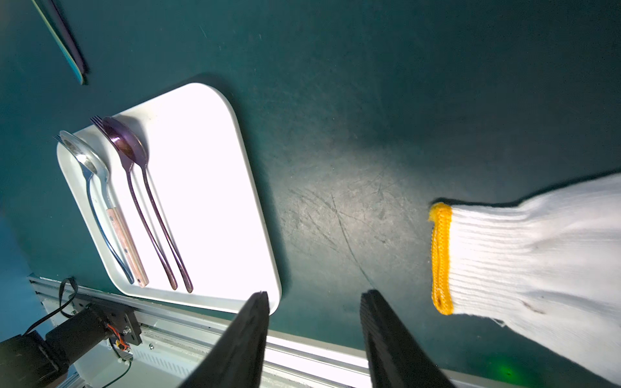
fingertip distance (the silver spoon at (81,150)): 341mm
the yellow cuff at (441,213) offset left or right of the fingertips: 83mm right
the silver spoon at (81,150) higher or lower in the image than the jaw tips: higher
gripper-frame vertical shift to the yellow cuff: 9mm up
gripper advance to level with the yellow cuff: 63mm
